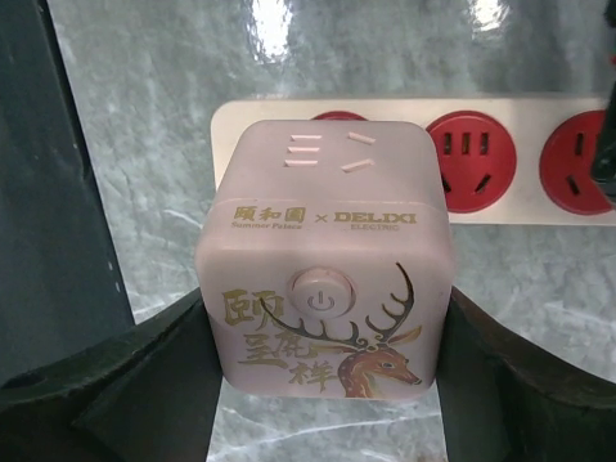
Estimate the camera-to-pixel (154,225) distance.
9.4 inches

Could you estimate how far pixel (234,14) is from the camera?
8.0 inches

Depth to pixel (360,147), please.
5.2 inches

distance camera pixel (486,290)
8.7 inches

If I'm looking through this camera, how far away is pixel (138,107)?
8.8 inches

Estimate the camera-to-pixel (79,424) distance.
2.8 inches

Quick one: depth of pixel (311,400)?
10.1 inches

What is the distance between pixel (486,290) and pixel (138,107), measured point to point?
6.8 inches

